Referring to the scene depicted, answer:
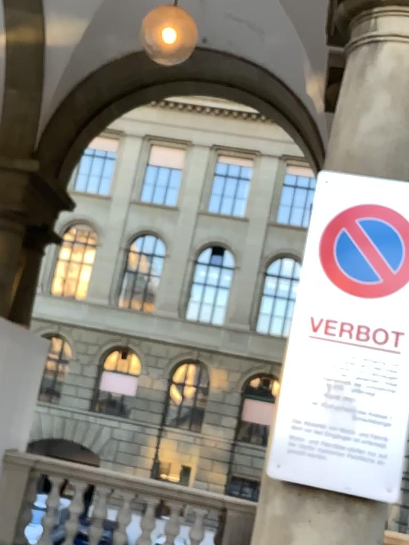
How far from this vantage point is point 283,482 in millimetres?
2696

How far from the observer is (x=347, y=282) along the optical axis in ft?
9.02

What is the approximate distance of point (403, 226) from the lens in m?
2.78

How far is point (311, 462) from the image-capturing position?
266 centimetres

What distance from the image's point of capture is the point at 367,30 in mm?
2989

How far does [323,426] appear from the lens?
2675mm

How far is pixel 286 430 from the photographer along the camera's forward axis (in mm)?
2708
